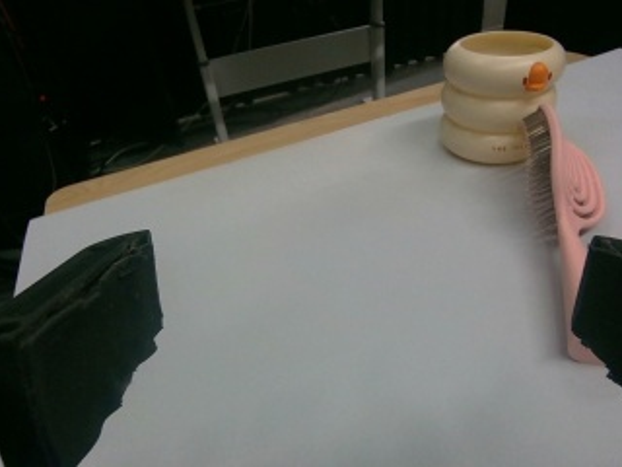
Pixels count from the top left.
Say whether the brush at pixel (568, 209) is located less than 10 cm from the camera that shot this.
No.
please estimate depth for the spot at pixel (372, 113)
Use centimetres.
Around 55.8 cm.
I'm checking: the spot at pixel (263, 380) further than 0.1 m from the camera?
Yes.
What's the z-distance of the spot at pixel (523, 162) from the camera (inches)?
Around 15.4 in.
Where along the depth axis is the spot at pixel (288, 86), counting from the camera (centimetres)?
Around 227.9 cm.
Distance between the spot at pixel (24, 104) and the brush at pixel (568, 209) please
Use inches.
Around 54.1 in.
